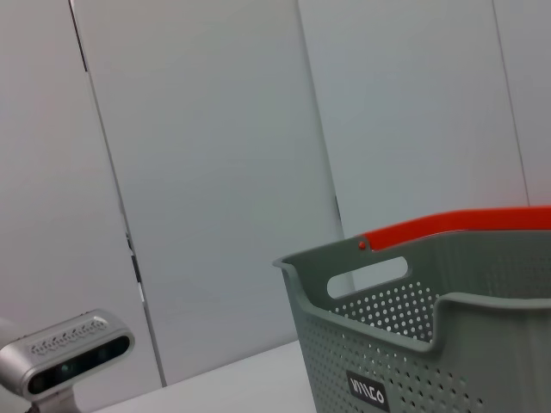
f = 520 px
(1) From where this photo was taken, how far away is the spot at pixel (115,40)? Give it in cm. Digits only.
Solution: 82.3
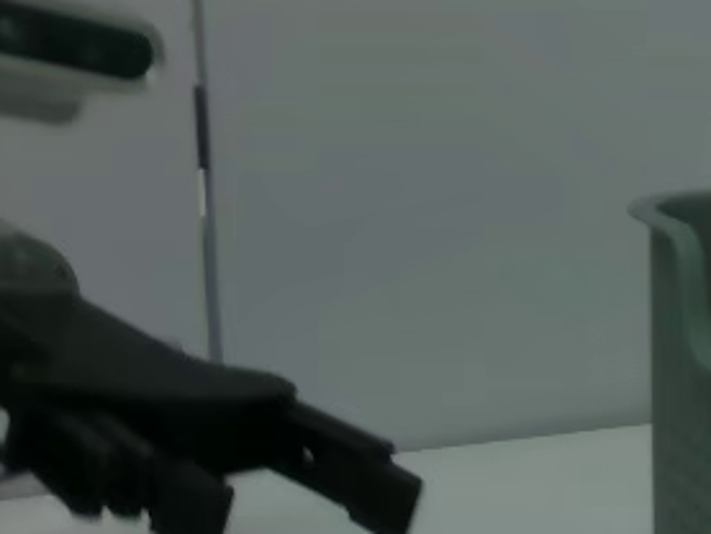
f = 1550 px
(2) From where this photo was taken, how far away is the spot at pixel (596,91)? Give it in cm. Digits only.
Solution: 89.4
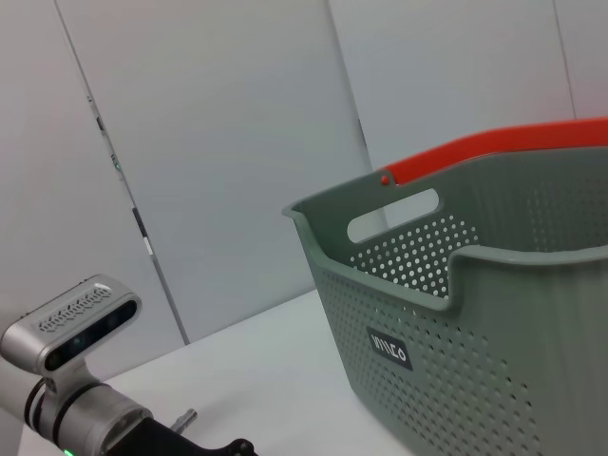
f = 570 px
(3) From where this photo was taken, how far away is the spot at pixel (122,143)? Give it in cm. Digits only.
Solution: 80.0
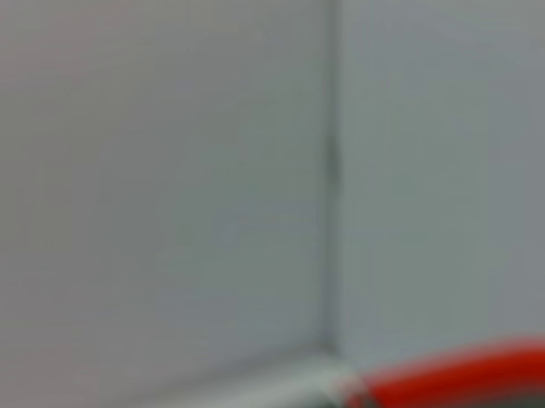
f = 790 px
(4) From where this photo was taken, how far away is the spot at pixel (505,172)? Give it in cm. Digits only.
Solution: 52.0
